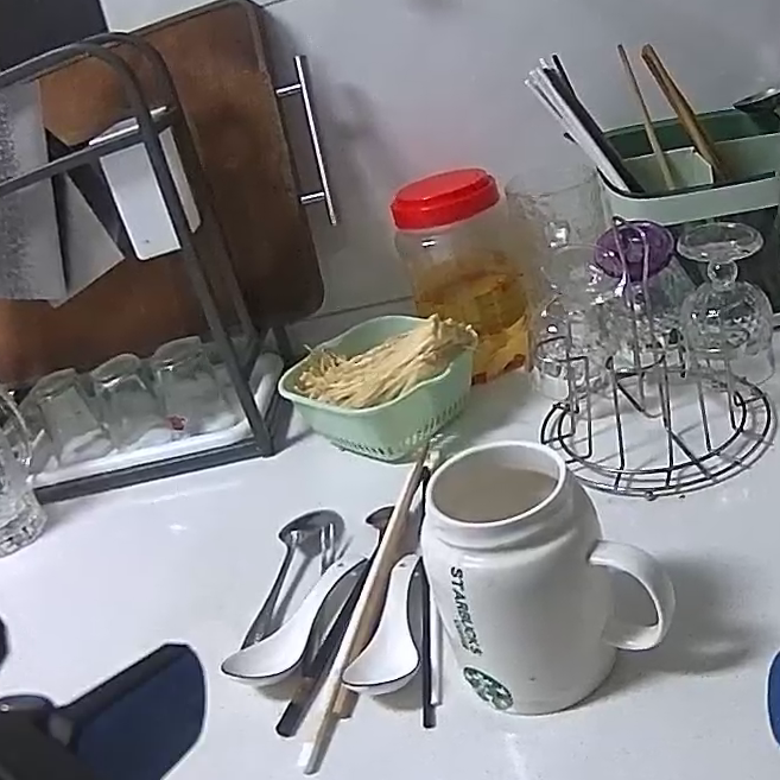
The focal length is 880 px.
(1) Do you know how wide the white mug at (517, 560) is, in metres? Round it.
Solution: I'd say 0.09 metres.
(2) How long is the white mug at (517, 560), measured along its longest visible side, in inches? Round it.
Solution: About 5 inches, I think.
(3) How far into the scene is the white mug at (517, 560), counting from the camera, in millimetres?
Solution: Estimated at 394 millimetres.
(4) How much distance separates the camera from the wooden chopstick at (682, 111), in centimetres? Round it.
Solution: Roughly 65 centimetres from the viewpoint.
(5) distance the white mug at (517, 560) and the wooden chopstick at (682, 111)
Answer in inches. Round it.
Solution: Best guess: 17 inches.
